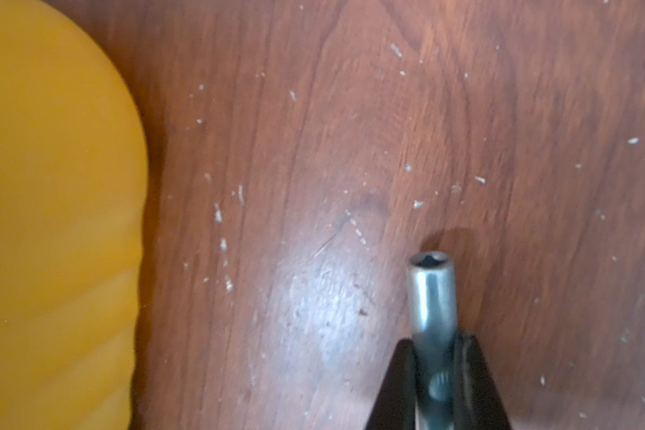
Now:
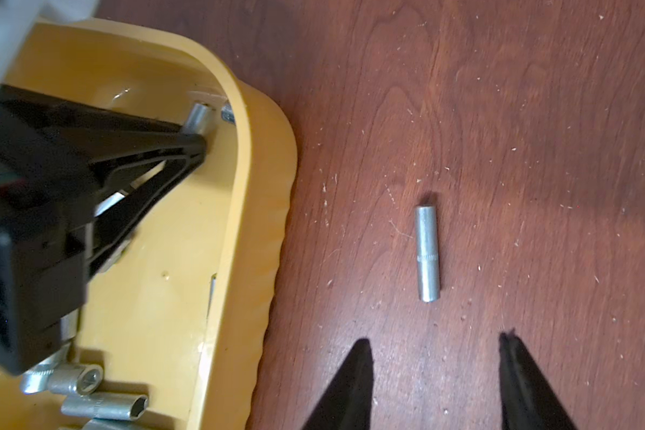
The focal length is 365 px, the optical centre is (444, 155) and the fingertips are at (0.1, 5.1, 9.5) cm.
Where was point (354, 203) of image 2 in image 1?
[283, 247]
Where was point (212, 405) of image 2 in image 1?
out of view
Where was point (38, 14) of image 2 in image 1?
out of view
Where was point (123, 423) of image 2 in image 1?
out of view
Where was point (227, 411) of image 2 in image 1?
out of view
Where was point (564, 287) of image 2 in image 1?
out of view
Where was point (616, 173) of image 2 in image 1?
out of view
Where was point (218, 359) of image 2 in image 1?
out of view
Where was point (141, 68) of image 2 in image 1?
out of view
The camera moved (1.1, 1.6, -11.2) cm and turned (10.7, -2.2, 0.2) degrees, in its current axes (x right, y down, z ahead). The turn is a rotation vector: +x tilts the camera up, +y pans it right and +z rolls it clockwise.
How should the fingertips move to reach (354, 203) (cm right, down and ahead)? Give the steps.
In image 1: (283, 247)
Lens distortion: small
Without the rotation = (283, 247) rotated by (-10.7, 2.2, -0.2) degrees = (290, 322)
Parallax in y = 322 - 203 = 119 px
Pixels from centre = 322 - 155 = 167 px
Depth = (focal length · move down - pixels from centre · move ahead) / parallax = (365 · 1.6 - 167 · (-11.2)) / 119 = (584 - (-1870.4)) / 119 = 2454.4 / 119 = 20.6 cm
Right of the camera = (x - centre x) · depth / focal length = (354 - 444) · 20.6 / 365 = -5.1 cm
Down from the camera = (y - centre y) · depth / focal length = (203 - 155) · 20.6 / 365 = 2.7 cm
From the fingertips = (right, down, depth) - fingertips = (-5.1, 2.7, 20.6) - (0.1, 5.1, 9.5) = (-5.2, -2.4, 11.1) cm
Between the fingers? no
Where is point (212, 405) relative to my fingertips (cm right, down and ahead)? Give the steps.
In image 1: out of view, so can't triangulate
Depth ≈ 15.3 cm
Right of the camera ≈ -9.8 cm
Down from the camera ≈ 9.8 cm
From the fingertips = (right, down, depth) - fingertips = (-9.8, 9.8, 15.3) - (0.1, 5.1, 9.5) = (-9.9, 4.7, 5.8) cm
Between the fingers? no
